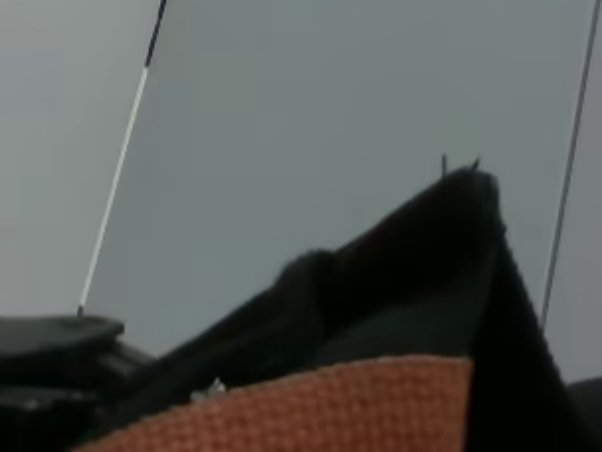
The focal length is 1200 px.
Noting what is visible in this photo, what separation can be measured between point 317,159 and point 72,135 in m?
0.209

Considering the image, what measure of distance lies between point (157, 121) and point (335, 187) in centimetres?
20.3

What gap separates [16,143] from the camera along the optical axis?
2.811 feet

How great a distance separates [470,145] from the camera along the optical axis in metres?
0.695

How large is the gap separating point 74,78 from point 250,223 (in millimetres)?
184

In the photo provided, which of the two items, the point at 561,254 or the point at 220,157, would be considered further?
the point at 220,157

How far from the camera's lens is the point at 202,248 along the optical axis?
83.7 centimetres

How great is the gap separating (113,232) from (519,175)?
1.177 ft

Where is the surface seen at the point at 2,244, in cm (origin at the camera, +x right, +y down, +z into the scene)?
(-21.1, 1.3, 85.9)

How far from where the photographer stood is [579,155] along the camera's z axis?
0.645m

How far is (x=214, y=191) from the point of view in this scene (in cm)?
84.4

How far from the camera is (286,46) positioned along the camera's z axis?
32.66 inches

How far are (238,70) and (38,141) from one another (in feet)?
0.501

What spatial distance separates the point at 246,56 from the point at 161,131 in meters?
0.094

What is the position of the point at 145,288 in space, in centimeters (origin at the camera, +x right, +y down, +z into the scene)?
(-11.1, 4.4, 86.7)

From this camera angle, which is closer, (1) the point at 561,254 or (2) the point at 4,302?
(1) the point at 561,254

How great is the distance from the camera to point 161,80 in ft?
3.000

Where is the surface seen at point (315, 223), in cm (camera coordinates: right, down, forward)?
(1.0, -0.2, 76.6)

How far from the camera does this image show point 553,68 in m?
0.670

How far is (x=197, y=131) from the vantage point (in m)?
0.873
